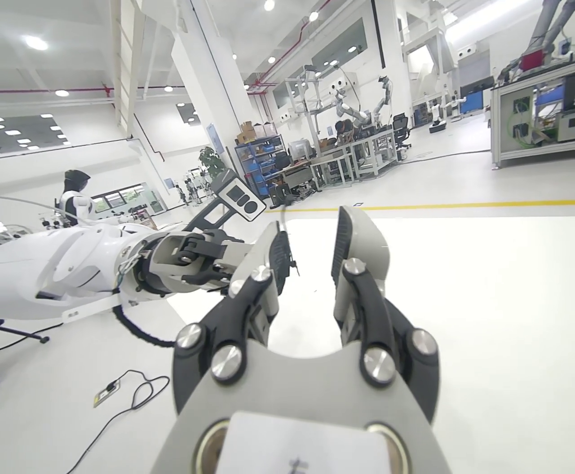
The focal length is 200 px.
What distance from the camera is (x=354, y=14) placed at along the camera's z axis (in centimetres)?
539.2

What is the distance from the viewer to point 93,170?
5567 mm

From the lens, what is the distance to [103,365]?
1449 millimetres

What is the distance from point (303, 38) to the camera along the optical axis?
19.739 ft

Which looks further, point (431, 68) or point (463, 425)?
point (431, 68)

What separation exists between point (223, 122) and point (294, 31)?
380.8 centimetres

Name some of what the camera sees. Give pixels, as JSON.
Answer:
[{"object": "thin dark zip tie", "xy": [283, 220]}]

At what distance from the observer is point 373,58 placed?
556.5 cm

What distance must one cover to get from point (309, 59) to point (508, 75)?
5613 mm

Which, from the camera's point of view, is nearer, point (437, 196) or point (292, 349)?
point (292, 349)

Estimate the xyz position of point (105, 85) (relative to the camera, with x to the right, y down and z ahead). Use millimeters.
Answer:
(-5767, -3961, 5783)

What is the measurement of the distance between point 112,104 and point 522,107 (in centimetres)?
946.4

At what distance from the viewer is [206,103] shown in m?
4.191

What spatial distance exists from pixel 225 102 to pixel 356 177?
10.929 ft

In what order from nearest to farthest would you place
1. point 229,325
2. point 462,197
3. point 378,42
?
point 229,325 → point 462,197 → point 378,42

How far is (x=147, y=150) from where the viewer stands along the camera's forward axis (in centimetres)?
610.9

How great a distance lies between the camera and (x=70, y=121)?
545.4cm

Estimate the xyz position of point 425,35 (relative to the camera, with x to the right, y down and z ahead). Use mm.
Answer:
(2940, -4545, 4873)
